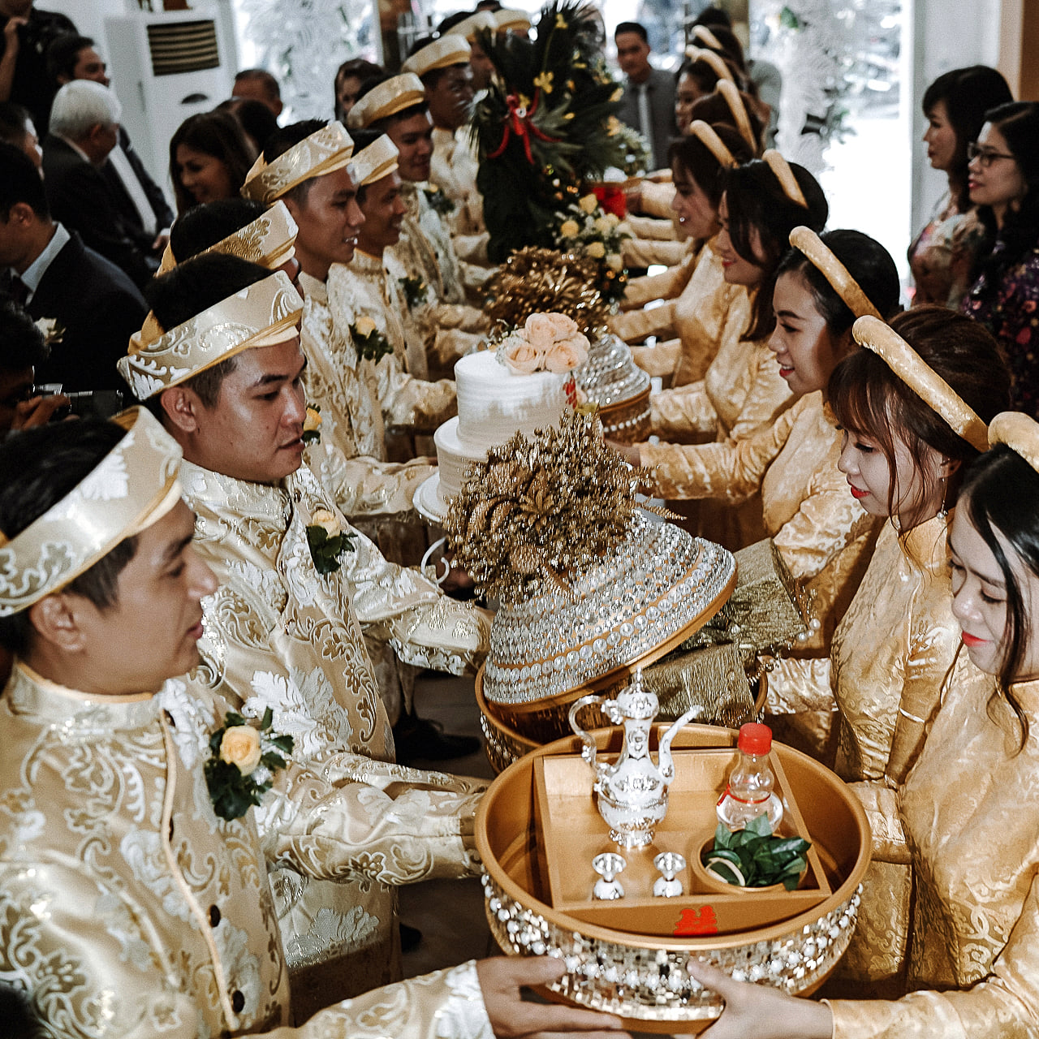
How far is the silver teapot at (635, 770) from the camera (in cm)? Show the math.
Edge pixels: (640, 669), (627, 848)
True size ≈ 28.3 cm
Size in pixels = sqrt((640 - 627)^2 + (848 - 669)^2) = 179 px
Focal length ≈ 1240 px
Depth = focal length * true size / size in pixels = 1240 * 28.3 / 179 = 196.0 cm
